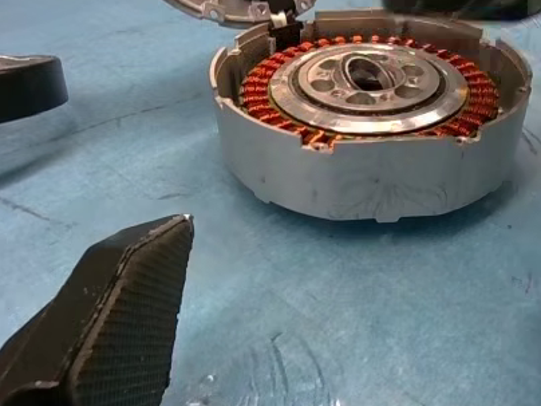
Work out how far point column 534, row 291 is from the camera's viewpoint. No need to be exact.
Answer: The camera is 14 cm from point column 534, row 291.
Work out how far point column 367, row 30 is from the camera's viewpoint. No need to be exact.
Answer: The camera is 21 cm from point column 367, row 30.
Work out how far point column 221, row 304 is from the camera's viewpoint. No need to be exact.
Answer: The camera is 15 cm from point column 221, row 304.
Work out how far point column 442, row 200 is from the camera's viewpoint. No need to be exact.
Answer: The camera is 15 cm from point column 442, row 200.
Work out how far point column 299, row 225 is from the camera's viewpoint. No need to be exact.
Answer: The camera is 17 cm from point column 299, row 225.
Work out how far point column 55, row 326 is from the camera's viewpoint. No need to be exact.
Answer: The camera is 7 cm from point column 55, row 326.
